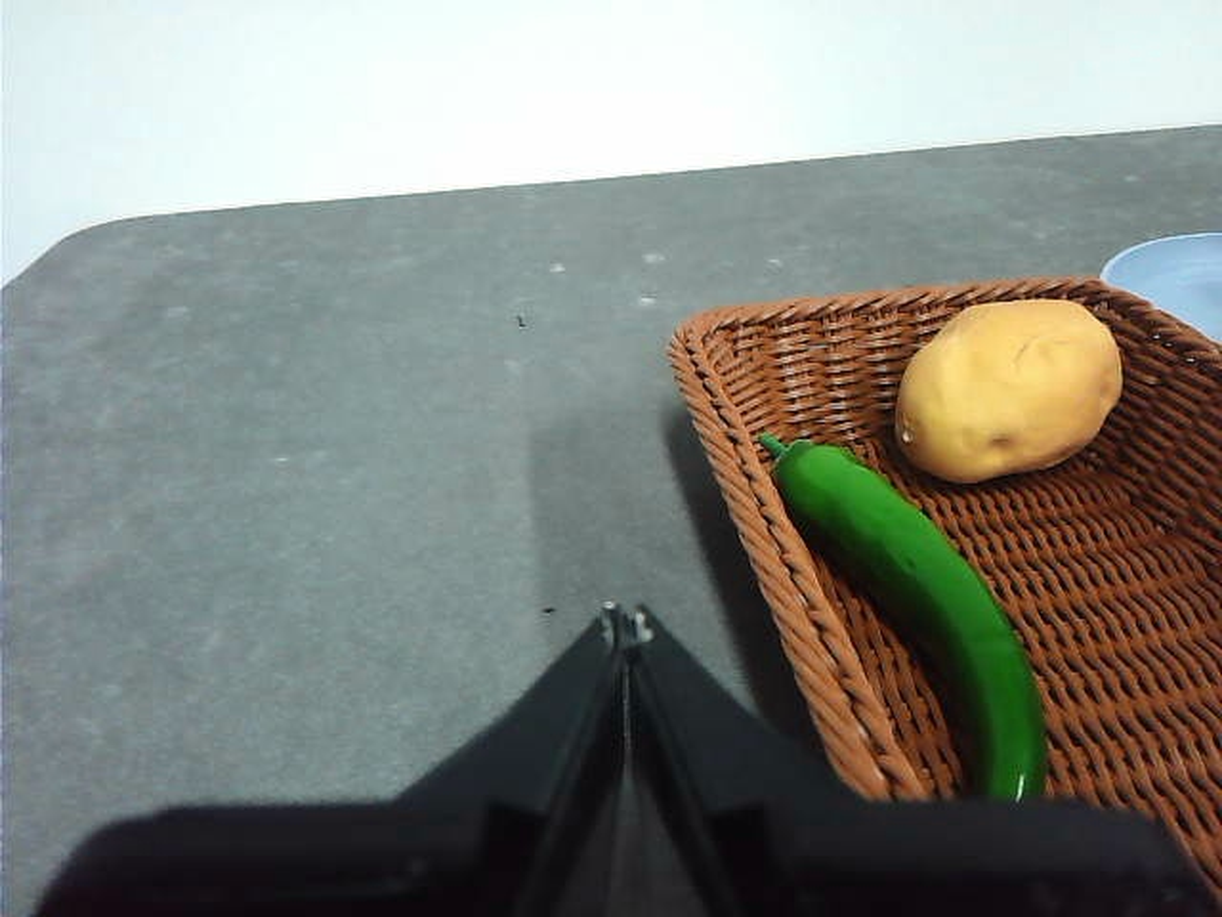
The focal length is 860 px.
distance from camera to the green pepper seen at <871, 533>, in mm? 273 millimetres
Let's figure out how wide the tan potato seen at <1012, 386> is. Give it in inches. 3.2 inches
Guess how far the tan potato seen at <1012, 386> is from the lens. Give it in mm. 299 millimetres
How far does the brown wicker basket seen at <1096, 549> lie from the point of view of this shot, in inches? 11.9 inches
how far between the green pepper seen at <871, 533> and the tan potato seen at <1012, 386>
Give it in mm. 79 millimetres
